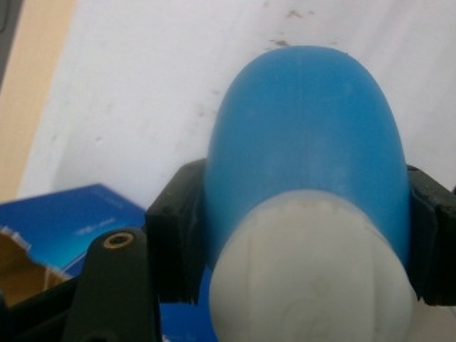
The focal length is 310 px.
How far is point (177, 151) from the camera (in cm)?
38.7
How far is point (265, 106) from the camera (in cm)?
8.4
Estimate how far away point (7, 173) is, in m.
0.46
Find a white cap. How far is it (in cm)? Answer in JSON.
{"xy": [309, 284], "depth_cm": 5.7}
